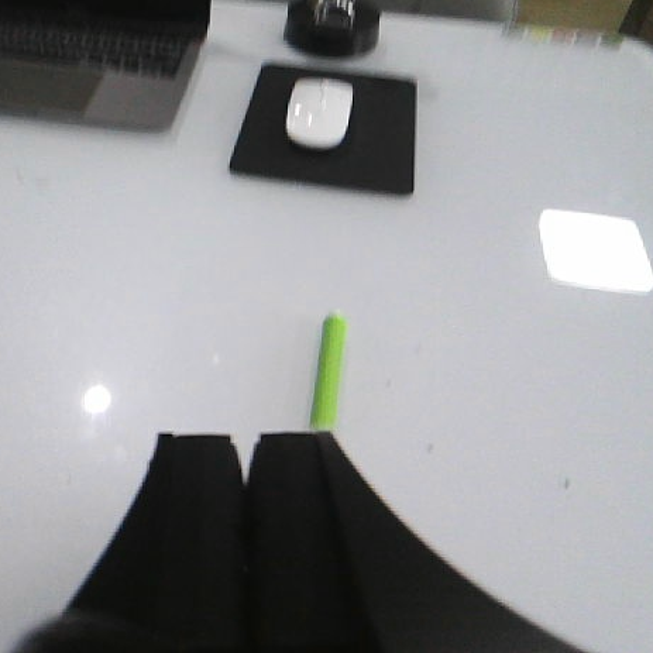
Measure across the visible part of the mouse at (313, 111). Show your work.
Actual size ≈ 5.7 cm
Edge pixels: (288, 106), (348, 119)
Size in the image = √((348 − 288)² + (119 − 106)²) = 61 px
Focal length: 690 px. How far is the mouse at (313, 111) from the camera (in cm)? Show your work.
Distance from the camera = focal length × actual size / size in the image = 690 × 5.7 / 61 = 64.5 cm
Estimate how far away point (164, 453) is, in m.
0.108
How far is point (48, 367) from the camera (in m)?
0.467
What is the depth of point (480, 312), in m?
0.515
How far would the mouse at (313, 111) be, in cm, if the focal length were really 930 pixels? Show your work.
Distance from the camera = focal length × actual size / size in the image = 930 × 5.7 / 61 = 86.9 cm
